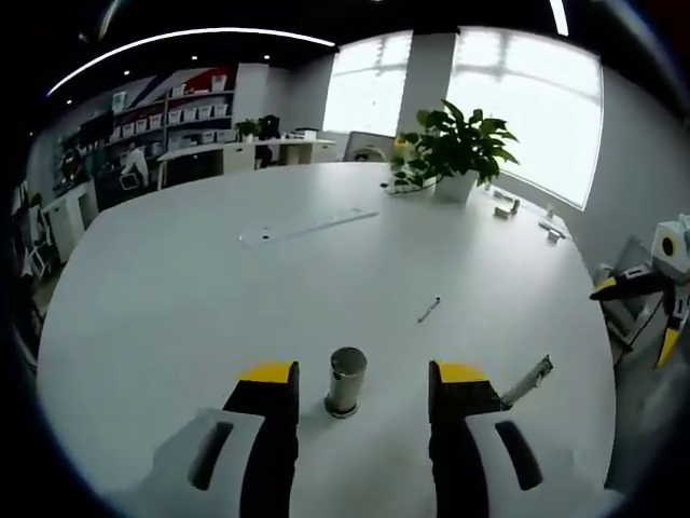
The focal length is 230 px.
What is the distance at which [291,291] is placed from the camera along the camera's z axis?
0.817 feet

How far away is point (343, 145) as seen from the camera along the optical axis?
347.7 centimetres

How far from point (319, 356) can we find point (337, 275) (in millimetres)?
122

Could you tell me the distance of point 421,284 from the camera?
29.5 centimetres

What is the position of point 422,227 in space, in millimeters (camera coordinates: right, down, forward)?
(131, -78, 469)

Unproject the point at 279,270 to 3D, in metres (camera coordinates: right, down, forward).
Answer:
(-0.103, 0.008, 0.280)

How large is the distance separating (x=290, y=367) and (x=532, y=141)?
8.522 ft

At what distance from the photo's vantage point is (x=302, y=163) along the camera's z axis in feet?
10.010

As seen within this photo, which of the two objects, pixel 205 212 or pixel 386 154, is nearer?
pixel 205 212

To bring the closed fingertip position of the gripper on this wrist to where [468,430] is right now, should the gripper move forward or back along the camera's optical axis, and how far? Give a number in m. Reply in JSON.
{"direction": "back", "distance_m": 0.062}

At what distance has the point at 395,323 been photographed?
0.231m

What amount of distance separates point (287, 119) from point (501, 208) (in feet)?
17.675

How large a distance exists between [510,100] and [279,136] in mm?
3203

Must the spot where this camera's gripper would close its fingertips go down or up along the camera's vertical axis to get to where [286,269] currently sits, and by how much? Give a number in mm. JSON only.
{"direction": "up", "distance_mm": 52}

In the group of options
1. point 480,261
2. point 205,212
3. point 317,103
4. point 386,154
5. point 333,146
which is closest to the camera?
point 480,261

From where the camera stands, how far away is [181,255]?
270mm

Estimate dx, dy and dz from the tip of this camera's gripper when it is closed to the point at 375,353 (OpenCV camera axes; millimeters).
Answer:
(10, 22, 79)

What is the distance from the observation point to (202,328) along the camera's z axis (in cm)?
17.9

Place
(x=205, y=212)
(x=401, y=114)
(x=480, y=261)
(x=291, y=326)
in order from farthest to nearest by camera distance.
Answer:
1. (x=401, y=114)
2. (x=205, y=212)
3. (x=480, y=261)
4. (x=291, y=326)

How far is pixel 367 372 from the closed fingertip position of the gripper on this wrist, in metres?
0.069

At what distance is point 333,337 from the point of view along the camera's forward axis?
0.671 ft

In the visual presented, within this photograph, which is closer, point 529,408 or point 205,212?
point 529,408

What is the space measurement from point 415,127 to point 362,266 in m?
2.774

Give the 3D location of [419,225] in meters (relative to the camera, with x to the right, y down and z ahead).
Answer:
(0.130, -0.084, 0.482)

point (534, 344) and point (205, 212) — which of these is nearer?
point (534, 344)

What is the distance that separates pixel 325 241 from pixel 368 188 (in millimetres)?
395

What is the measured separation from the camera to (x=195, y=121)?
3.003 metres
